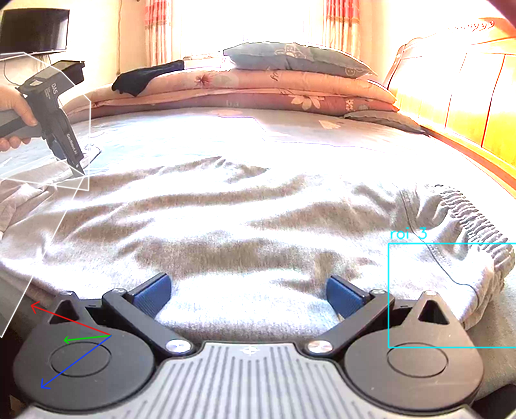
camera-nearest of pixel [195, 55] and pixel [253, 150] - Pixel [253, 150].
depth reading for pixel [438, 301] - 7.0 cm.
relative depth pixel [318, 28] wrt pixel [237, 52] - 101.6 cm.
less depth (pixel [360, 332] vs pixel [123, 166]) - Pixel [360, 332].
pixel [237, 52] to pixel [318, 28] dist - 183.2 cm.
